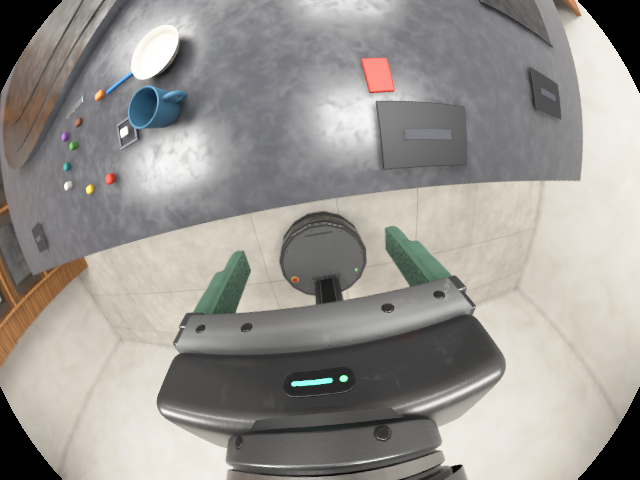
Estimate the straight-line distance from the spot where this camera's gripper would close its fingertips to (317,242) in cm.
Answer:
107.9

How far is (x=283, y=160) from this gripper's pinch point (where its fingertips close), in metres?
0.288

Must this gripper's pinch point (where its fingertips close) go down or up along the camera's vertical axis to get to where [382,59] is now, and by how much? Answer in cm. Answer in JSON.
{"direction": "up", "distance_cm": 36.3}

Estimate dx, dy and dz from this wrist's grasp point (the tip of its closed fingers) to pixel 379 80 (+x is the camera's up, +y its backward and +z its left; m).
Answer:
(0.317, -0.155, -0.119)

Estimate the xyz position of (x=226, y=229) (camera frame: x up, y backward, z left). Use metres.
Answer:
(0.076, -1.436, 0.678)

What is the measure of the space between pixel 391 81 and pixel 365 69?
0.185 ft

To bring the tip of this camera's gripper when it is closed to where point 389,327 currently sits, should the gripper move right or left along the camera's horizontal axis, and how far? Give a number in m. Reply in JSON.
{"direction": "right", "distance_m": 0.025}

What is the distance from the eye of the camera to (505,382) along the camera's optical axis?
3.502 ft

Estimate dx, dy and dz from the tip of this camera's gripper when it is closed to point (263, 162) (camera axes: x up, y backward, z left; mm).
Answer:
(161, -226, 108)

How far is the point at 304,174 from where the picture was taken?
0.406 metres

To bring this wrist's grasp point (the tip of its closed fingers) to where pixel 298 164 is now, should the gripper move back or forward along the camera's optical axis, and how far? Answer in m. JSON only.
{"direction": "forward", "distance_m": 0.233}

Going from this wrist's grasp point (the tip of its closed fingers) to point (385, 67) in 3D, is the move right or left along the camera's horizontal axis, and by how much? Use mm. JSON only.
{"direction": "right", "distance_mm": 132}

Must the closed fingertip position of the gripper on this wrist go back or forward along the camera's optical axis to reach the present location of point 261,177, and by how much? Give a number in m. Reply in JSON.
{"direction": "forward", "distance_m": 0.239}

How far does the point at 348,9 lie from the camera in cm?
24.6

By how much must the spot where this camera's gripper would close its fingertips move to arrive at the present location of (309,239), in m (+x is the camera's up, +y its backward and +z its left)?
(0.011, -1.068, 0.058)

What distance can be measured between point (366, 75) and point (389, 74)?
48 millimetres

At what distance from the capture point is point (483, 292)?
1.936 m

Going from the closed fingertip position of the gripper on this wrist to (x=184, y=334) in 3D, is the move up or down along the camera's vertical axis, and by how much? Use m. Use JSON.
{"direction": "down", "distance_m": 0.030}

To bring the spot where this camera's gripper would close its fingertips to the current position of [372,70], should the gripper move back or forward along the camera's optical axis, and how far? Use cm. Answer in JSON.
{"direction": "forward", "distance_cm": 14.6}

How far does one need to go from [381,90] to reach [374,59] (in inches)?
2.75
